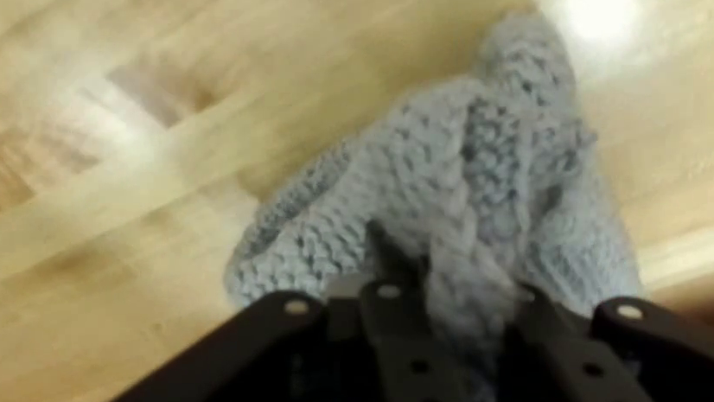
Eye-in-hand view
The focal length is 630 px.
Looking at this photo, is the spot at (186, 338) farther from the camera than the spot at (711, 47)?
yes
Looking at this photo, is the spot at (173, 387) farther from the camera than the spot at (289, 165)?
no
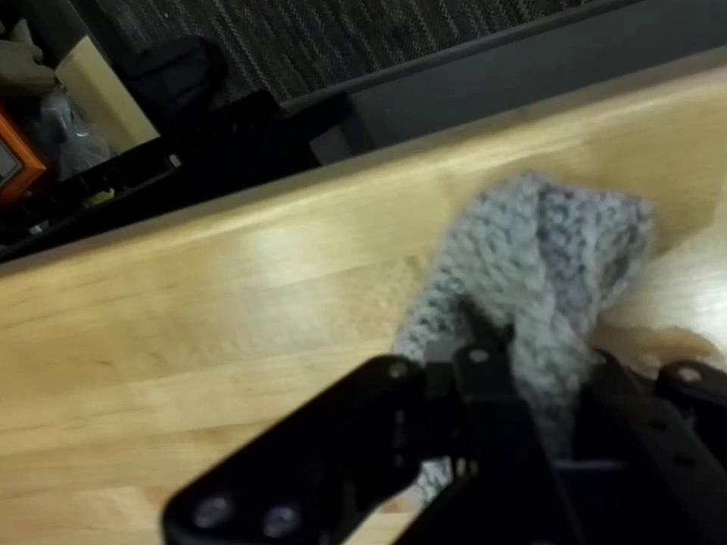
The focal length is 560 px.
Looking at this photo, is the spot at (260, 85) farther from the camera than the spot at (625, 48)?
yes
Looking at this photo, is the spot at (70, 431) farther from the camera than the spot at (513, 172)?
yes
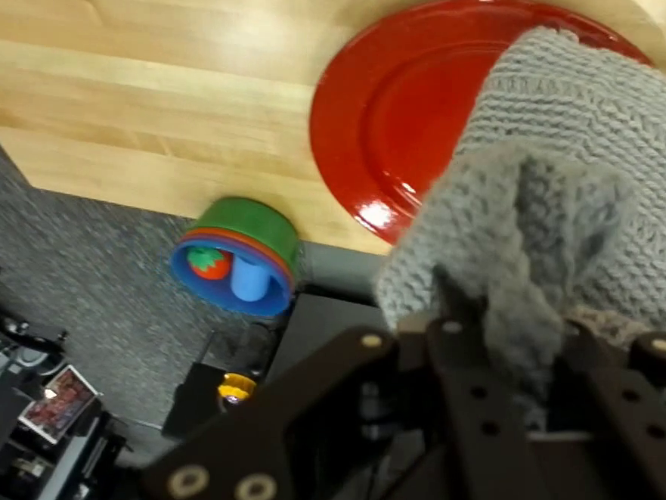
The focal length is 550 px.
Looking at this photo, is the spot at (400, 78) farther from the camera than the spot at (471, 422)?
yes
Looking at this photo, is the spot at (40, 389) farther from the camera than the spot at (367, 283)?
yes
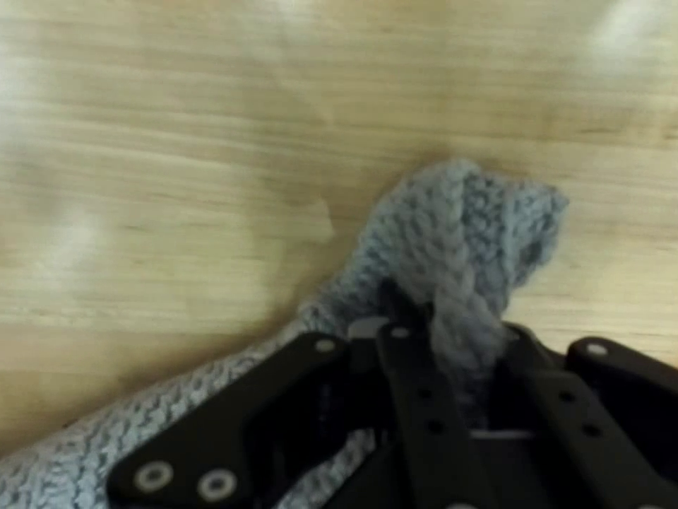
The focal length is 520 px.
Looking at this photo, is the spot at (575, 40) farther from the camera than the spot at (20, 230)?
no
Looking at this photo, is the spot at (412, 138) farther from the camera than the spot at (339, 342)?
yes
